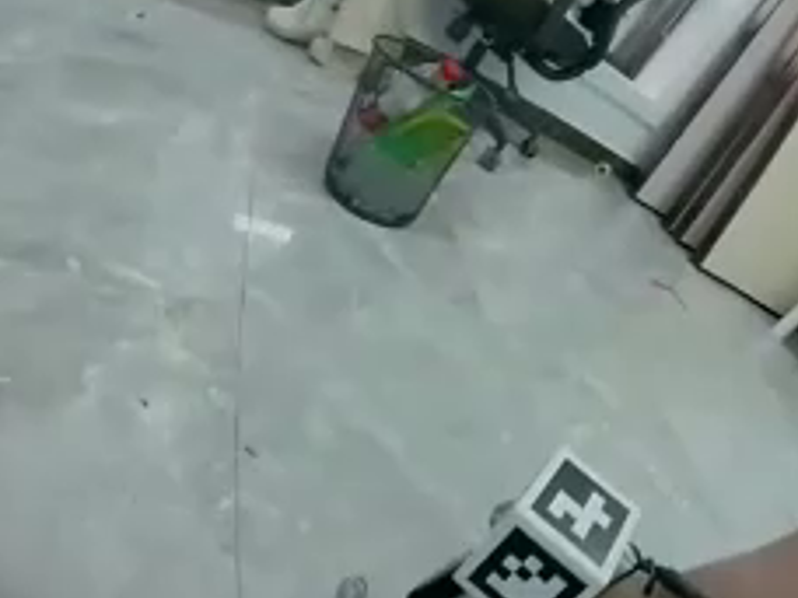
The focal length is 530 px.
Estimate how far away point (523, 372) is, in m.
0.867
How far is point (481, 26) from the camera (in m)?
1.425
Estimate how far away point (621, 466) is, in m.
0.840
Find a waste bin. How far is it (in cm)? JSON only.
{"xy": [414, 110], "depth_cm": 79.8}
